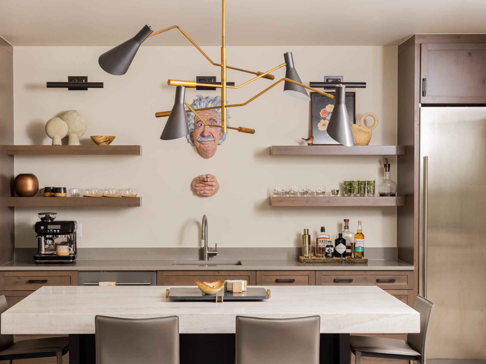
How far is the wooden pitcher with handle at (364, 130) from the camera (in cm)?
405.5
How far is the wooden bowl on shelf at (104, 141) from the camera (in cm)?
402.3
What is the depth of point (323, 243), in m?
4.098
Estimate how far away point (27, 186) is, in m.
4.016
